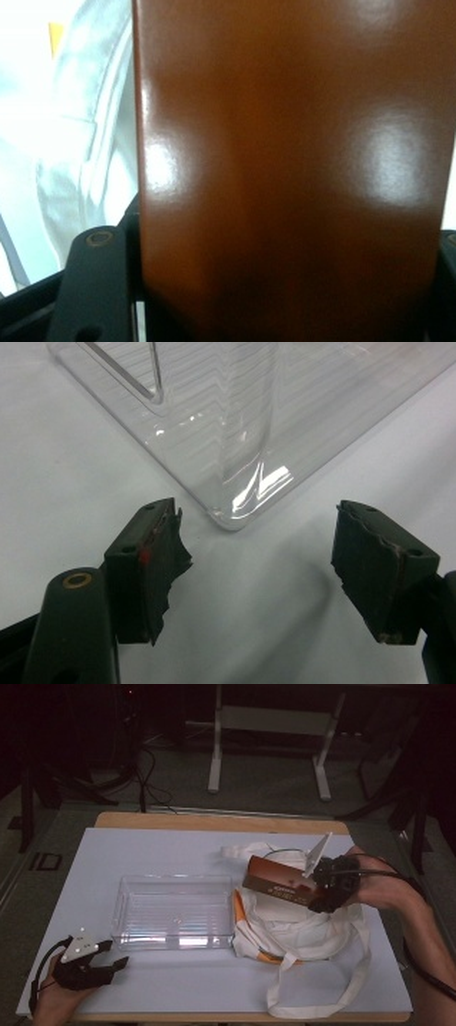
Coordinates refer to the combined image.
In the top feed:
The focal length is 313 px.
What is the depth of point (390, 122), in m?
0.059
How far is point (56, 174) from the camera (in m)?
0.172
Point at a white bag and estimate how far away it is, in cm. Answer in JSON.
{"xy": [86, 134], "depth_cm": 17.7}
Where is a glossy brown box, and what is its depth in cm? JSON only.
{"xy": [298, 163], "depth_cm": 6.2}
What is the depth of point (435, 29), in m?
0.055
